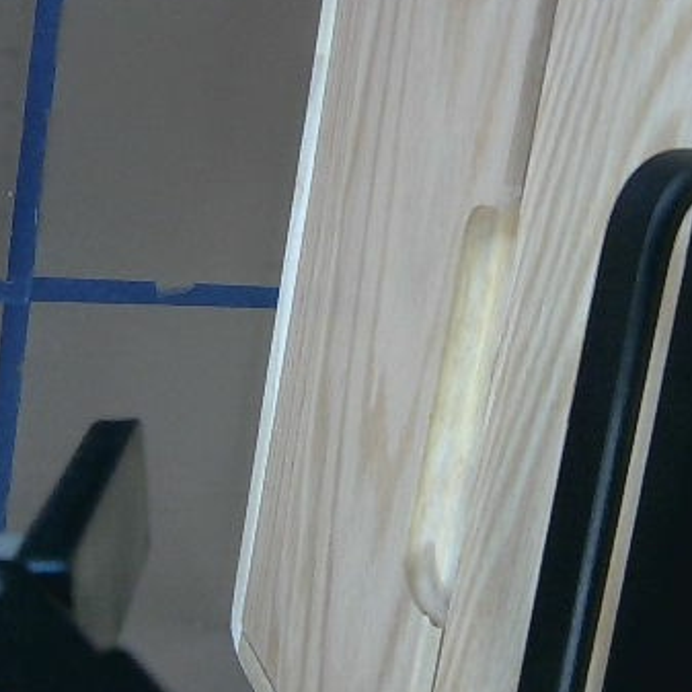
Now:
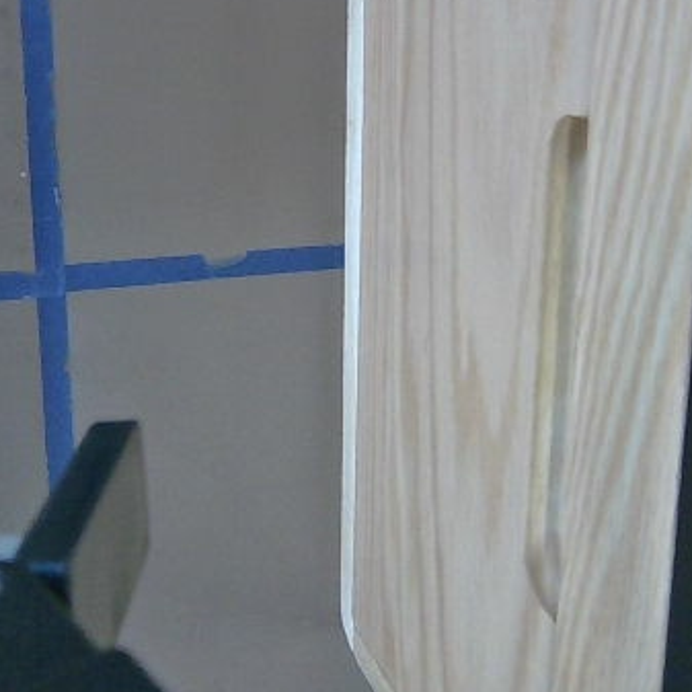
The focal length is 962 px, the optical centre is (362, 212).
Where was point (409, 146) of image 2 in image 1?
[349, 212]
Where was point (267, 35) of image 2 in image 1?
[237, 101]
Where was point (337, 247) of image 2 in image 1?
[274, 289]
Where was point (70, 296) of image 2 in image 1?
[34, 305]
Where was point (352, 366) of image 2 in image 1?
[271, 396]
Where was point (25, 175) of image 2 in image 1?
[11, 193]
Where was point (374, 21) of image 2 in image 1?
[331, 102]
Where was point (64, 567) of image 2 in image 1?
on the gripper
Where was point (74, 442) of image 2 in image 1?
[17, 435]
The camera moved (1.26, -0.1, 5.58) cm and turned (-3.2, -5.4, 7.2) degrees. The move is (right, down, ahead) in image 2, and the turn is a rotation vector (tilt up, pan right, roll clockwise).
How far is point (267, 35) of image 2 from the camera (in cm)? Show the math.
In image 1: (237, 101)
Lens distortion: small
Without the rotation = (237, 101) rotated by (3.2, 5.4, -7.2) degrees = (311, 58)
Parallax in x = 311 - 267 = 44 px
Pixels from centre = 311 - 362 = -51 px
Depth = (focal length × move right - pixels from centre × move ahead) / parallax = (962 × 1.26 - (-51) × 5.58) / 44 = (1212.12 - (-284.58)) / 44 = 1496.7 / 44 = 34.0 cm
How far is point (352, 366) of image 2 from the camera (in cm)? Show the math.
In image 1: (271, 396)
Lens distortion: small
Without the rotation = (271, 396) rotated by (3.2, 5.4, -7.2) degrees = (382, 345)
Parallax in x = 382 - 352 = 30 px
Pixels from centre = 382 - 362 = 20 px
Depth = (focal length × move right - pixels from centre × move ahead) / parallax = (962 × 1.26 - 20 × 5.58) / 30 = (1212.12 - 111.6) / 30 = 1100.52 / 30 = 36.7 cm
